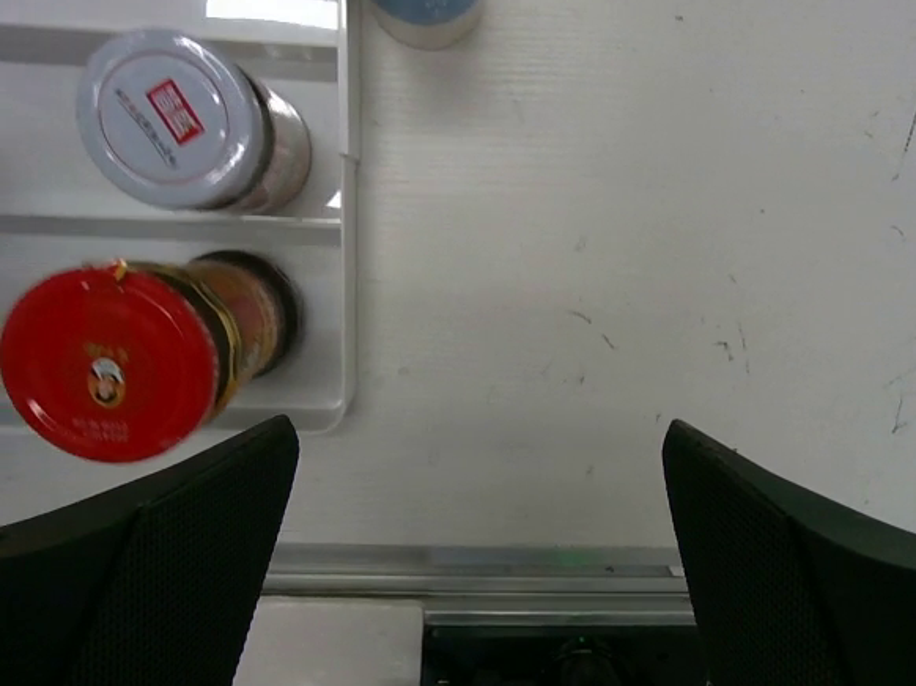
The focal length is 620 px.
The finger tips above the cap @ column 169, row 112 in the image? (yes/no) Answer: No
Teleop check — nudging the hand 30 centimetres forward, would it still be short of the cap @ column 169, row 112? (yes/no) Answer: No
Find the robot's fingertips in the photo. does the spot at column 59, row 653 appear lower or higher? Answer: Lower
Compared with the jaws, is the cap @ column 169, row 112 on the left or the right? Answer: Left
